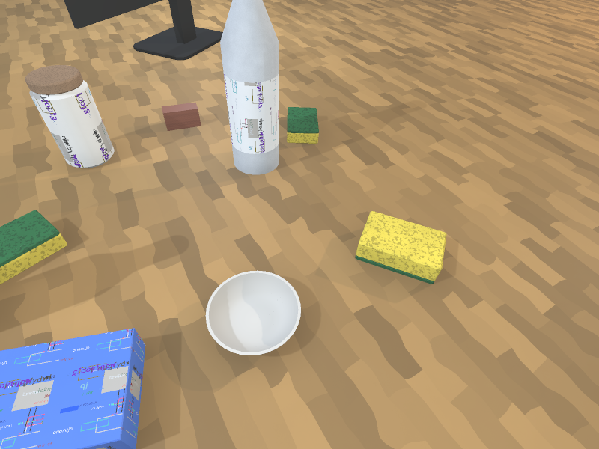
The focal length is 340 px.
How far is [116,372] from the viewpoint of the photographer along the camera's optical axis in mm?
289

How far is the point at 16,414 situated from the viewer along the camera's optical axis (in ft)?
0.865

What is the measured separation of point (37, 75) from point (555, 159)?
0.842 metres

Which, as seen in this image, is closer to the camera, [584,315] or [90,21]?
[584,315]

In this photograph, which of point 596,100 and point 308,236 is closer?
point 308,236

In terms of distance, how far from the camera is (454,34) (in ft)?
3.634

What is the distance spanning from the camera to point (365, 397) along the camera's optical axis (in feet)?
1.051

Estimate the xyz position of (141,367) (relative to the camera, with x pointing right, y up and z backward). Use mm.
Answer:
(-151, -137, -323)

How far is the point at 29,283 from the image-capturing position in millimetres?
390

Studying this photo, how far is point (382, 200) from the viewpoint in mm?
519

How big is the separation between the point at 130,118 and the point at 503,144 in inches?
28.15

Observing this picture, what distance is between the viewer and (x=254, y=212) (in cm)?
48.7

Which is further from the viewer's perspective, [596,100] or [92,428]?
[596,100]

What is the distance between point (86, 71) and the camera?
2.592 ft

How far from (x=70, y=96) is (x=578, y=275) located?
711 mm

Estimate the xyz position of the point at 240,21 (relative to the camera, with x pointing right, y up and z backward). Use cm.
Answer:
(-7.0, 24.1, -40.2)

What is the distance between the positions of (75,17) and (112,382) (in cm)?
70.5
